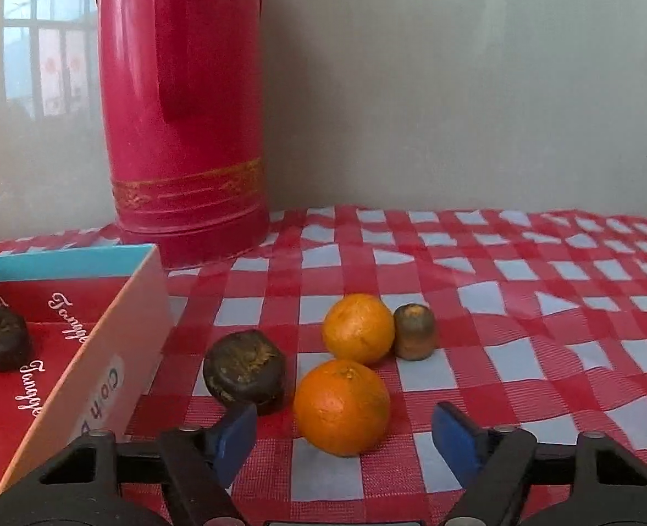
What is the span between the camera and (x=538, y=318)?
24.7 centimetres

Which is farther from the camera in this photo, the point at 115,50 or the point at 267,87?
the point at 267,87

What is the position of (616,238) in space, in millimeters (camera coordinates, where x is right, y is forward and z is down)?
(334, 386, -38)

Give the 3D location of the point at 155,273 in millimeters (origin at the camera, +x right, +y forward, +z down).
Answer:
(-96, 223, 5)

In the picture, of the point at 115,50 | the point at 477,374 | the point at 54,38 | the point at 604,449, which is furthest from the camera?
the point at 54,38

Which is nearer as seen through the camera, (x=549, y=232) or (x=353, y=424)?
(x=353, y=424)

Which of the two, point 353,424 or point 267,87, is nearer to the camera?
point 353,424

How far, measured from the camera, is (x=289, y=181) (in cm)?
45.4

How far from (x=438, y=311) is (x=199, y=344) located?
0.501 ft

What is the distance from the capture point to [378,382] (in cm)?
16.4

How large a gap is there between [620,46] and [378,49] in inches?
12.75

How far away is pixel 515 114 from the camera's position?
1.381ft

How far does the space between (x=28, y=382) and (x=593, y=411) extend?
32.3 centimetres

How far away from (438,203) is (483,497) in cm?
43.0

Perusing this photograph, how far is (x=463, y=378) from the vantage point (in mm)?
204

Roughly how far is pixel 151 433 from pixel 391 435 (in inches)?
4.51

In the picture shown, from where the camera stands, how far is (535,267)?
32.0 cm

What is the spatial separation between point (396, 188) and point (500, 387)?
0.303 metres

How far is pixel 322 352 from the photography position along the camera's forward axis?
0.229 metres

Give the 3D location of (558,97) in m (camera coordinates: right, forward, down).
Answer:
(0.276, 0.410, -0.209)

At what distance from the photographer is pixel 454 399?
0.627 feet

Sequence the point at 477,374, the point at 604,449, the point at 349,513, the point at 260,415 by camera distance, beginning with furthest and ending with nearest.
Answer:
the point at 477,374, the point at 260,415, the point at 349,513, the point at 604,449

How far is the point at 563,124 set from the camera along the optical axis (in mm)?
423
